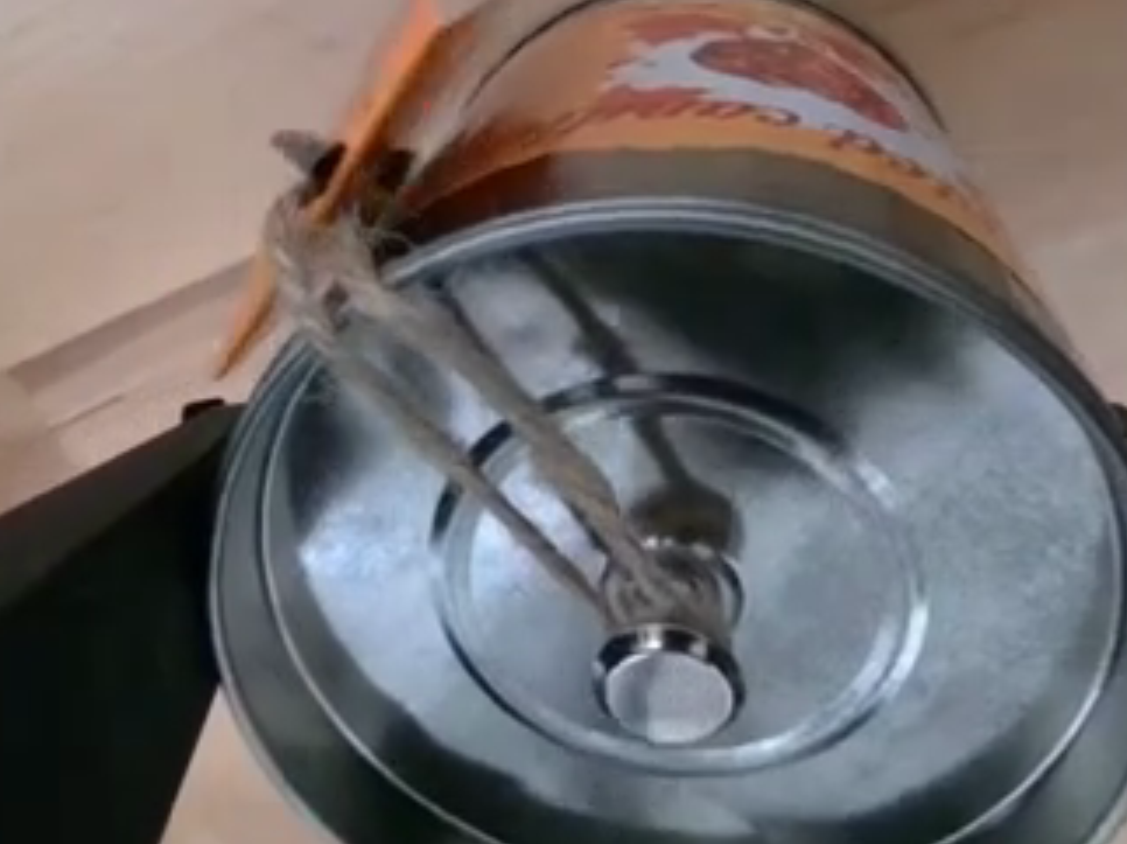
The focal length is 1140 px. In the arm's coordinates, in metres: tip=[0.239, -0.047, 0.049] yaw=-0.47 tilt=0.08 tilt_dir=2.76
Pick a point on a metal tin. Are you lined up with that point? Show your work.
Metal tin: at (670, 541)
Spot straight below the gripper: (677, 464)
Offset right in the picture ≈ 0.000 m
Offset up in the picture ≈ 0.007 m, ignoring height (the point only appears below the landing spot because of the viewpoint)
Picture right, in the arm's axes = (cos(yaw), sin(yaw)) = (cos(-0.47), sin(-0.47)) = (0.892, -0.453)
Picture up, in the arm's axes = (-sin(yaw), cos(yaw)) = (0.453, 0.892)
Move = offset right × picture right + offset up × picture up = 0.000 × (0.892, -0.453) + 0.007 × (0.453, 0.892) = (0.003, 0.006) m
Target = tip + move = (0.239, -0.047) + (0.003, 0.006) = (0.242, -0.041) m
Length of the move = √(0.003² + 0.006²) = 0.007 m
Lined up (within 0.02 m)? 0.007 < 0.02, so yes
